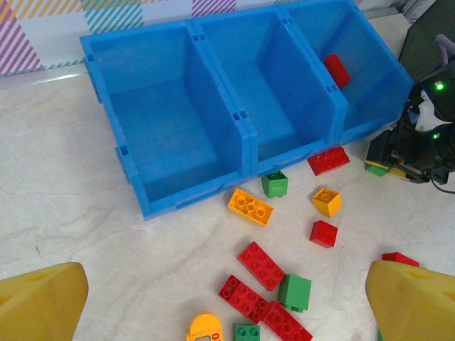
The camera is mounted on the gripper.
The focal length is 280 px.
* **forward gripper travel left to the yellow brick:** 0.285 meters
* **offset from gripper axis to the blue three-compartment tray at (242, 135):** right by 0.023 meters / down by 0.039 meters
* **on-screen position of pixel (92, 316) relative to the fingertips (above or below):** below
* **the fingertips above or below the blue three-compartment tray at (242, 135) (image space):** below
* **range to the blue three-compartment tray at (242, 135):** 0.345 meters
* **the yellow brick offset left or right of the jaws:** right by 0.039 meters
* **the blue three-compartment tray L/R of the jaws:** right
